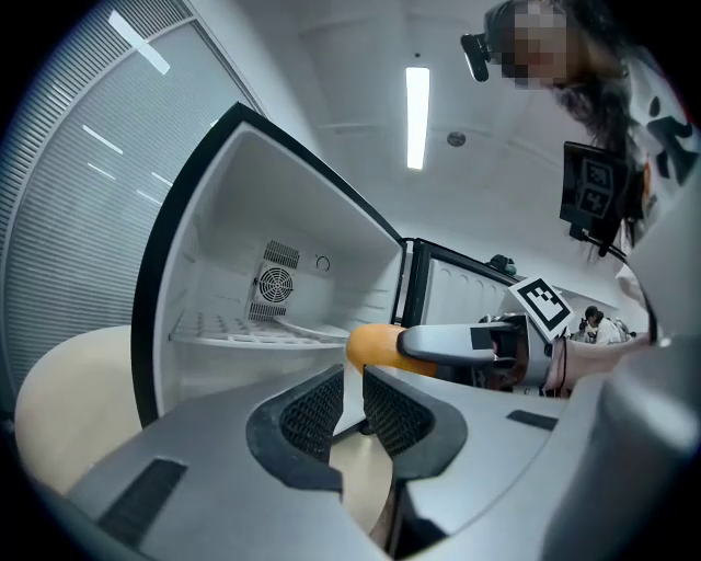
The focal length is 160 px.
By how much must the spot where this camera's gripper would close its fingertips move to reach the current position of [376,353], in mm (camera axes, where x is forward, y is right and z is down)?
(35, 14, 14)

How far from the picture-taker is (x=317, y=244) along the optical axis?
425mm

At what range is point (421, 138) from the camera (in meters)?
1.318

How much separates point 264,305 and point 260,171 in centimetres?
26.8

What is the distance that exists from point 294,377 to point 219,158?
0.199m

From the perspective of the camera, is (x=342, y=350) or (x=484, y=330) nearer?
(x=484, y=330)

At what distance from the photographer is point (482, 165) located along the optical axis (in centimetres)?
156.1

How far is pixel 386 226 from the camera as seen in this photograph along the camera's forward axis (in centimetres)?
32.1

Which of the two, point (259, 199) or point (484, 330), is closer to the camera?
point (484, 330)

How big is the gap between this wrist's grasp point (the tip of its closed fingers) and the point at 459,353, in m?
0.077

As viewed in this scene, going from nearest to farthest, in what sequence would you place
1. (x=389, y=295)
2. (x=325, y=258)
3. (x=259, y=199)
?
(x=259, y=199) → (x=389, y=295) → (x=325, y=258)

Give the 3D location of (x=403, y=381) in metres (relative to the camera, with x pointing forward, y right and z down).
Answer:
(0.079, 0.028, 0.055)

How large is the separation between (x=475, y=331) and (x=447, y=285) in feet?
0.880

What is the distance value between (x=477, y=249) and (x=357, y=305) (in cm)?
267.2

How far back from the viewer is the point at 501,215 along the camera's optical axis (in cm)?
203.4

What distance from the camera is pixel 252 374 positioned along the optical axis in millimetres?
317

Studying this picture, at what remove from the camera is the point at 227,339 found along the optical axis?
16.9cm

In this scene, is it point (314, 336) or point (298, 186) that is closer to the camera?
point (298, 186)

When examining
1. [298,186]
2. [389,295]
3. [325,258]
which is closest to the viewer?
[298,186]

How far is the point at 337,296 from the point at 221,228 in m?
0.326

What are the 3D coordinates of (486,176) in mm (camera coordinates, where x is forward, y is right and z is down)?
(1690, 1874, -1454)

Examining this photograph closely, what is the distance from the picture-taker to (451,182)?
206.7cm

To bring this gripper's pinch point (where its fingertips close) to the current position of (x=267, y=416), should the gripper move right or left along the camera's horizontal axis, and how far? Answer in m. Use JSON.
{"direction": "left", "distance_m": 0.041}

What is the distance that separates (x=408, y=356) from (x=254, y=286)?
329mm

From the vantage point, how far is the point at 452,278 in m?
0.358

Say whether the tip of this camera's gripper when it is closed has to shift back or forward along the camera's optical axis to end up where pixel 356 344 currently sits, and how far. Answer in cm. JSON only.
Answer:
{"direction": "forward", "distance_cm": 4.9}

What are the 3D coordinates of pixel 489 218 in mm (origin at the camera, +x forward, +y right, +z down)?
(2126, 2211, -1014)
